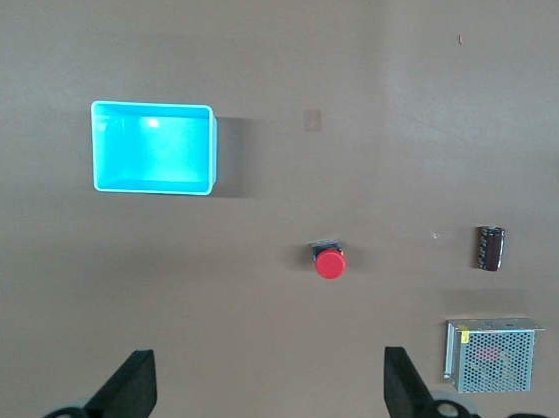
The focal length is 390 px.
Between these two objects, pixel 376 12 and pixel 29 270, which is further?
pixel 29 270

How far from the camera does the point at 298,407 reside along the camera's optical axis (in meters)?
0.602

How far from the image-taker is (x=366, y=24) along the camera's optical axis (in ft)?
1.692

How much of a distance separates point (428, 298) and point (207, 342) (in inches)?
13.31

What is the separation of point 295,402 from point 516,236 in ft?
1.380

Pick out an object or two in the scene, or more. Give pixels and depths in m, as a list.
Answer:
- red button (331, 261): 0.488 m

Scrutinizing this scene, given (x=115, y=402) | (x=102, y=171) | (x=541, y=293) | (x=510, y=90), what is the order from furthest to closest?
(x=541, y=293) > (x=510, y=90) > (x=102, y=171) > (x=115, y=402)

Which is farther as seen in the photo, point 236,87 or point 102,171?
point 236,87

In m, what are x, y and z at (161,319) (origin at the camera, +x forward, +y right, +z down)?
(0.583, -0.175, 0.165)

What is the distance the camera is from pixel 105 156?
0.500 meters

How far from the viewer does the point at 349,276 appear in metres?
0.569

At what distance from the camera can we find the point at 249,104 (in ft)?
1.754

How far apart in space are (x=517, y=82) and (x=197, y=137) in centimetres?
45.0

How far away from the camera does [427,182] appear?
0.546m

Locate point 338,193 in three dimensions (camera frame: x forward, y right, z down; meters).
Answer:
(0.551, 0.084, -0.022)

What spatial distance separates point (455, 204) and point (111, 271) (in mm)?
508

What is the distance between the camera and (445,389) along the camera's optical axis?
59.4cm

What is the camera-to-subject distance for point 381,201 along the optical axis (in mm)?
551
